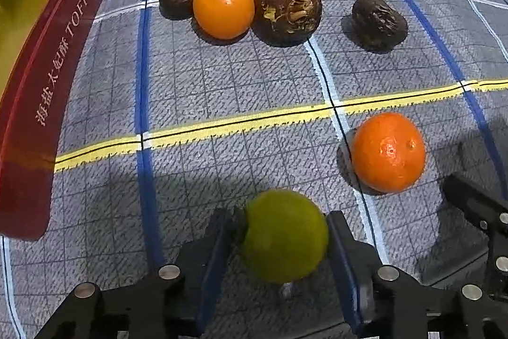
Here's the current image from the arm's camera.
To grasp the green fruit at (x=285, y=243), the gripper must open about 2.9 cm.
